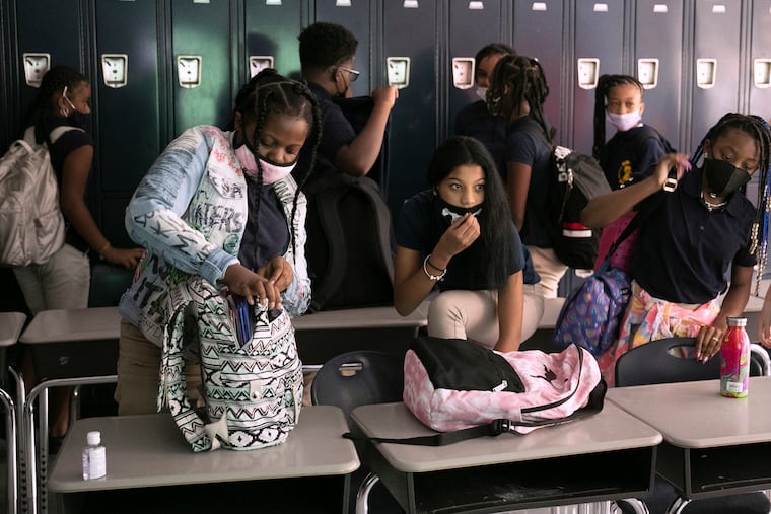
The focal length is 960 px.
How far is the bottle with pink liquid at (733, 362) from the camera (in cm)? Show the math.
Edges: (735, 317), (735, 398)
True span ≈ 21.5 cm
Span in the image = 398 - 317 = 81 px
Depth = focal length × true span / span in the image = 960 × 21.5 / 81 = 254.8 cm
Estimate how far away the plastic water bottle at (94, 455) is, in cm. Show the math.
Edges: (93, 430), (94, 479)
True span ≈ 9.8 cm
Span in the image = √((94 - 93)² + (479 - 430)²) = 49 px
Depth = focal length × true span / span in the image = 960 × 9.8 / 49 = 192.0 cm
